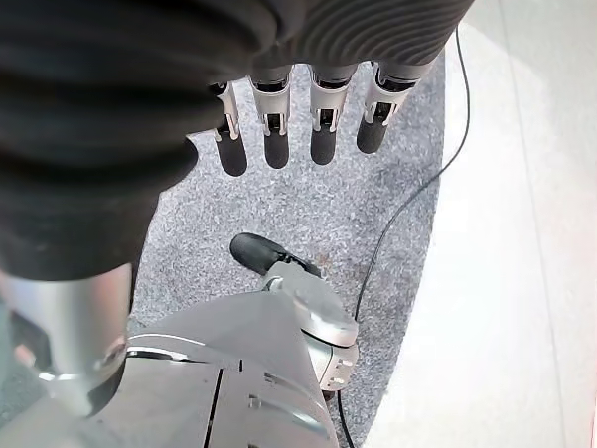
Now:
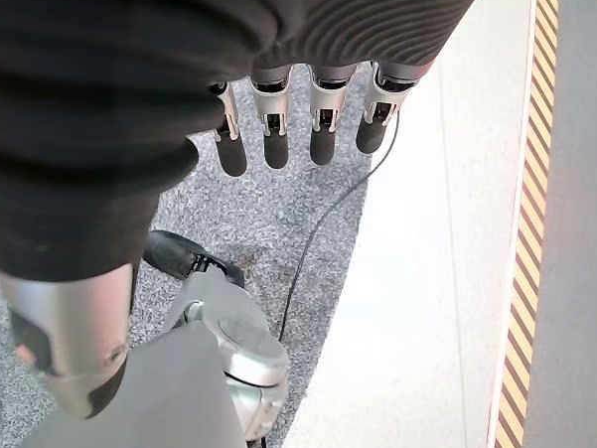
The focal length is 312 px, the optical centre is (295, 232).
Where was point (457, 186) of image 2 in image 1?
[540, 178]
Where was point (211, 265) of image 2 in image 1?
[292, 262]
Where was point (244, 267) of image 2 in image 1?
[321, 266]
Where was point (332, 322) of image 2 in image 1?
[410, 320]
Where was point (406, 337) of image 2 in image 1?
[492, 337]
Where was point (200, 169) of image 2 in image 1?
[277, 177]
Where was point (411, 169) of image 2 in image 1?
[486, 164]
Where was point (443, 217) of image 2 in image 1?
[526, 211]
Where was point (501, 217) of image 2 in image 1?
[594, 208]
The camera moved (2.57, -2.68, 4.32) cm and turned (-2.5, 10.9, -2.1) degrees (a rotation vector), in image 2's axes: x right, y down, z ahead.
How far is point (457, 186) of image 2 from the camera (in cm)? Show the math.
Same point in image 1: (540, 178)
Lens distortion: small
With the camera's turn undone = (540, 178) rotated by (2.5, -10.9, 2.1) degrees = (459, 178)
Disparity in y = 178 - 186 = -8 px, too small to triangulate
Depth by eye ≈ 76.5 cm
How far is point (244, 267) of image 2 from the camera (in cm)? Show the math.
Same point in image 1: (321, 266)
Lens distortion: small
With the camera's turn undone = (321, 266) rotated by (2.5, -10.9, 2.1) degrees = (260, 252)
Disparity in x = 260 - 244 = 16 px
Pixels from centre = 260 - 295 = -35 px
Depth = (focal length · move right - pixels from centre · move ahead) / disparity = (312 · 2.57 - (-35) · 4.32) / 16 = (801.84 - (-151.2)) / 16 = 953.04 / 16 = 59.6 cm
